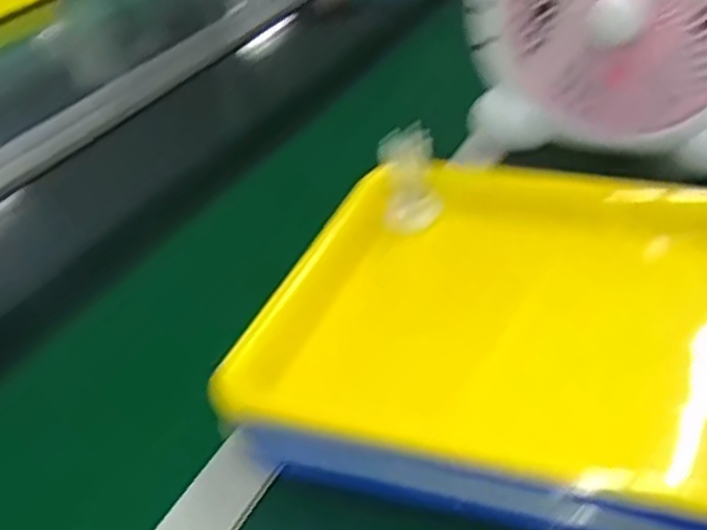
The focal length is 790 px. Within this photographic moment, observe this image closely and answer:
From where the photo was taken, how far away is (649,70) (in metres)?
0.584

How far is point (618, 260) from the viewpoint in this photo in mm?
509

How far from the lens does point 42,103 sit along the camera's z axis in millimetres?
1440

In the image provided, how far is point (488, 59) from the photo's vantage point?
0.645 m

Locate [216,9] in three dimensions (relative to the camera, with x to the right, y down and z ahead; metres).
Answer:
(-0.263, -0.493, 1.551)

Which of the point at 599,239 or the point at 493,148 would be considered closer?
the point at 599,239

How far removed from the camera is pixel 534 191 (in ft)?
1.699

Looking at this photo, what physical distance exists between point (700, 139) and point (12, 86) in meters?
1.205

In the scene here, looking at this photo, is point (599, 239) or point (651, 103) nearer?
point (599, 239)

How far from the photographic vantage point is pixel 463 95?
2.176ft

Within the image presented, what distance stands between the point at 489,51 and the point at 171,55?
0.711 meters

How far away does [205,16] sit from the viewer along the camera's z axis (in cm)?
152.5

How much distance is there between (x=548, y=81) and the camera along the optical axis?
629 mm

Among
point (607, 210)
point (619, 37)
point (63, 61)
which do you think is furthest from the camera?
point (63, 61)

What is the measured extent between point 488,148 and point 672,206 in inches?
8.96

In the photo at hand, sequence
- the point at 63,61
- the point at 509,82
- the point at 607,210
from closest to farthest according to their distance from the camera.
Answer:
the point at 607,210 < the point at 509,82 < the point at 63,61

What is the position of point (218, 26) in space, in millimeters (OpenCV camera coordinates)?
(-208, -369, 1242)

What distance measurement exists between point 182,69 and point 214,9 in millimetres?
372

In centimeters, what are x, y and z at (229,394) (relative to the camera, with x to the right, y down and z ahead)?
(-6.3, 6.6, 40.5)

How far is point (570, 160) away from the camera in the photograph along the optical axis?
0.657m

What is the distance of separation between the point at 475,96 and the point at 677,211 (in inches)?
9.23

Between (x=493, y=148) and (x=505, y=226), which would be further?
(x=493, y=148)

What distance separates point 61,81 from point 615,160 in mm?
1107
